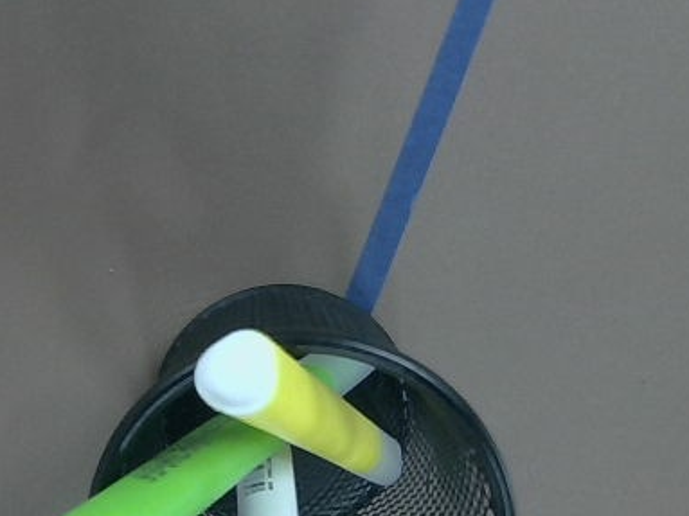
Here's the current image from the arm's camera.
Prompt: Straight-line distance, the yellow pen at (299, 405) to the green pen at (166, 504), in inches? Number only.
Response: 1.2

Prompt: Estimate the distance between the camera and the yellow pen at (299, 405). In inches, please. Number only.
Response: 6.0

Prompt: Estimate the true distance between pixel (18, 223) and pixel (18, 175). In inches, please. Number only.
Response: 0.6

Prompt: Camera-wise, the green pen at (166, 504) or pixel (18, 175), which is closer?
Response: green pen at (166, 504)

